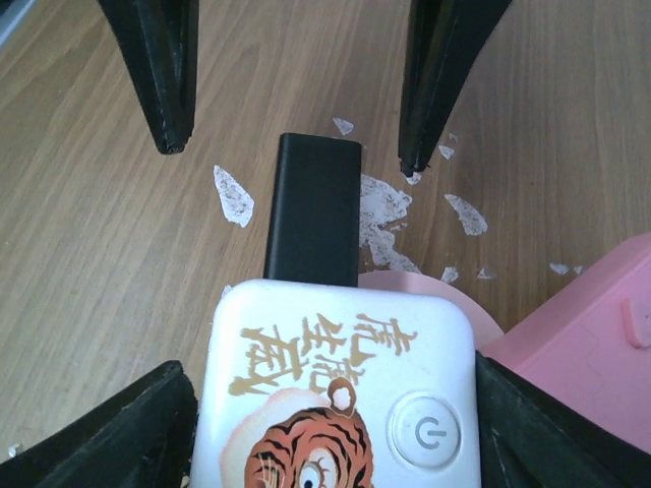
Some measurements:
**Would the fingertips undershoot the black plug seen at <314, 208> if the gripper advanced 2 cm?
A: No
B: Yes**
B

**The white tiger-print cube seen at <337, 408> is where the black plug seen at <314, 208> needs to go. Does it have to move closer to the camera or farther from the camera?
A: farther
B: closer**
B

**Using the black plug seen at <314, 208> as the origin, is the white tiger-print cube seen at <337, 408> up or down along the image's vertical axis?
A: up
B: down**
B

